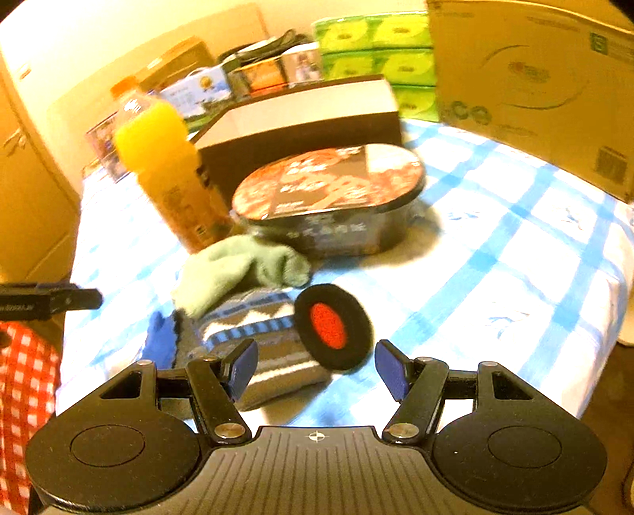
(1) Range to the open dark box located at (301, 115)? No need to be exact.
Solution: Approx. 22 inches
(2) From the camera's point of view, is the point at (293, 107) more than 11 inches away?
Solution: Yep
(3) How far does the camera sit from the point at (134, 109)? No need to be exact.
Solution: Approx. 10 inches
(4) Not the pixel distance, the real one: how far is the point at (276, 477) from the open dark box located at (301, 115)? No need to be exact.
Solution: Approx. 25 inches
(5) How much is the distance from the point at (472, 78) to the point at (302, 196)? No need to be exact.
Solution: Approx. 16 inches
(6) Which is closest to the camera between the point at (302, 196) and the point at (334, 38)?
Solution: The point at (302, 196)
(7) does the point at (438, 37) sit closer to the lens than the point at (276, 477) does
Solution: Nope
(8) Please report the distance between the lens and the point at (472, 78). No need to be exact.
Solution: Approx. 15 inches
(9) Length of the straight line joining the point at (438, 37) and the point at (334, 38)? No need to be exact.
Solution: Approx. 9 inches
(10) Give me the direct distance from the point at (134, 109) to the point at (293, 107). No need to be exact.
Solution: Approx. 15 inches
